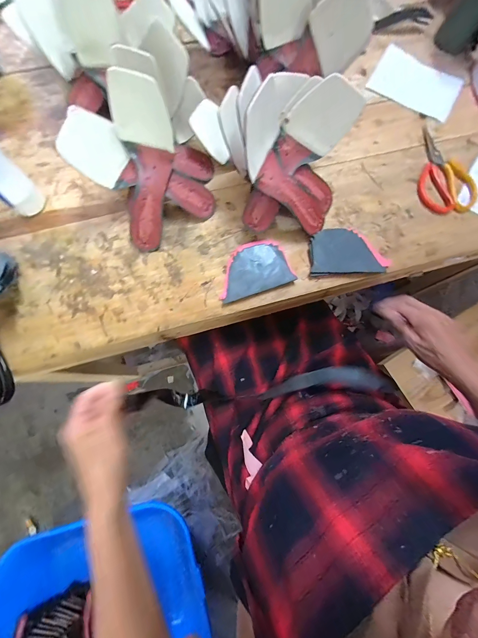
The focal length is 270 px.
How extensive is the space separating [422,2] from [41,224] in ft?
3.269

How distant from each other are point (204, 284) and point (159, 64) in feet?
1.187

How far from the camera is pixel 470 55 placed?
2.002 feet

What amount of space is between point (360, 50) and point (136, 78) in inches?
14.13

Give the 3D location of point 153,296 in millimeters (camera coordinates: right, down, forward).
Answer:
(-145, -37, 451)

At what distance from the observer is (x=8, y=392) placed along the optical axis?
0.402 m

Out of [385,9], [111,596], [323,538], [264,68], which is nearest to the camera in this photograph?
[323,538]

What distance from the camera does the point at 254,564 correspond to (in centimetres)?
22.1

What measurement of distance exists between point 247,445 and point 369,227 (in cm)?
44.4

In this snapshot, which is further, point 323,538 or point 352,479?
point 352,479

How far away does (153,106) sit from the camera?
384 millimetres

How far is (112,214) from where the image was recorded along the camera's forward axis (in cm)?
48.9

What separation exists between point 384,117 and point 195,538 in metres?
1.327

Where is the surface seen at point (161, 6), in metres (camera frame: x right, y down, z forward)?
(-0.129, -0.522, 0.443)

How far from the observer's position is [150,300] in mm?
450

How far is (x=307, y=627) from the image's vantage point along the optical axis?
0.165 m

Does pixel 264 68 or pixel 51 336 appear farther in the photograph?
pixel 264 68

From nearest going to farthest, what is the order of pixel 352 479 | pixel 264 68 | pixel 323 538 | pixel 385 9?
1. pixel 323 538
2. pixel 352 479
3. pixel 264 68
4. pixel 385 9

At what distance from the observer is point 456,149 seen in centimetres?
57.7

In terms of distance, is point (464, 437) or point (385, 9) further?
point (385, 9)

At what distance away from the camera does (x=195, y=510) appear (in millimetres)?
945

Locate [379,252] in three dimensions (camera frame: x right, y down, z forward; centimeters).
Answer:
(25.6, -12.1, 48.3)

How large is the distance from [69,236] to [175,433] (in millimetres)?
837
